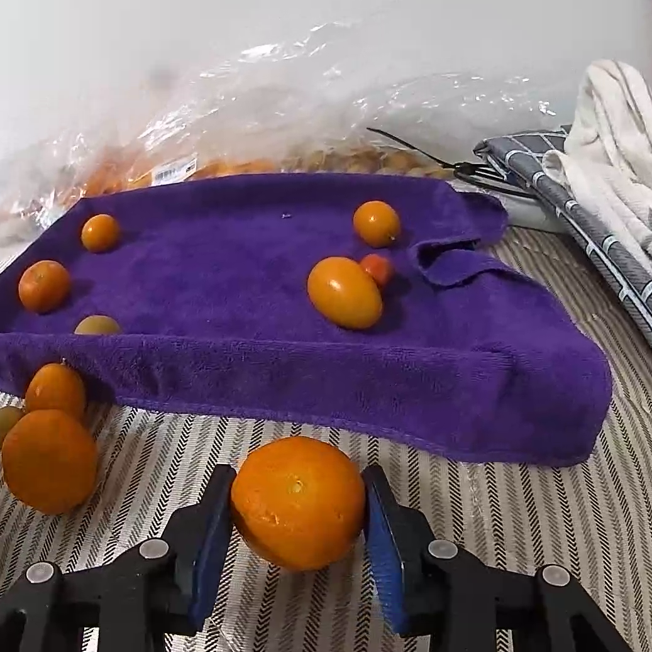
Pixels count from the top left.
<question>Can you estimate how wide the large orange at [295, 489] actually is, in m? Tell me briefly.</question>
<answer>I'd estimate 0.037 m.</answer>
